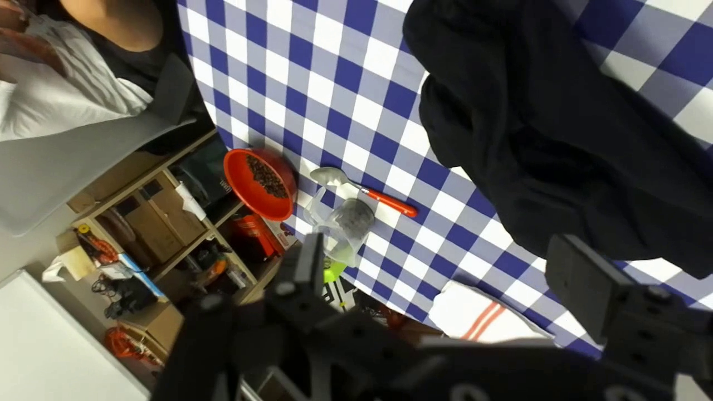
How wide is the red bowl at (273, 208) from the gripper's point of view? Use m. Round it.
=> about 0.16 meters
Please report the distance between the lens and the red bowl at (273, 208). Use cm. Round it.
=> about 81 centimeters
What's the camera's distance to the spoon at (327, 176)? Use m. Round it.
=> about 0.69 meters
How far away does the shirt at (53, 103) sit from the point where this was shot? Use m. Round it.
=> about 0.83 meters
